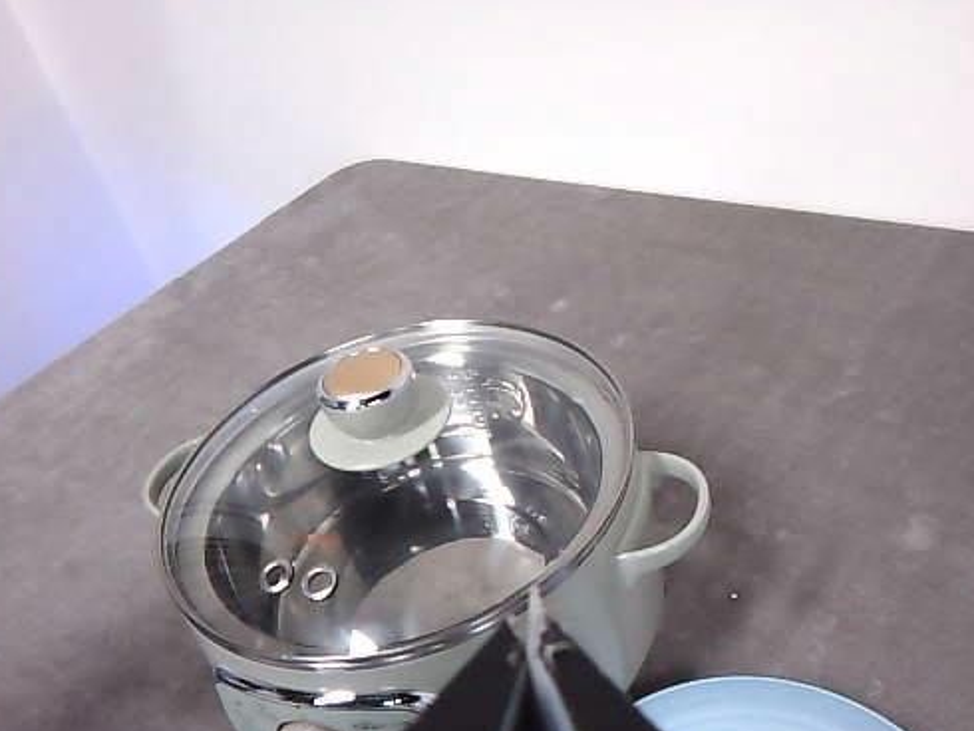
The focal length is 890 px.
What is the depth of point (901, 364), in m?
0.633
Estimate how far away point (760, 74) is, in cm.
75.8
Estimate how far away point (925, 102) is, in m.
0.698
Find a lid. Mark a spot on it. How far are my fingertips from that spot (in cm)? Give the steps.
Where the fingertips would meet: at (529, 640), depth ≈ 13.4 cm
Lid: at (432, 469), depth ≈ 53.8 cm
Ahead = object depth - fingertip depth = 53.8 - 13.4 = 40.4 cm
Right of the fingertips ≈ -5.9 cm
Down from the fingertips ≈ -2.5 cm
Total distance = √(ahead² + right² + down²) = √(40.4² + (-5.9)² + (-2.5)²) = 40.9 cm
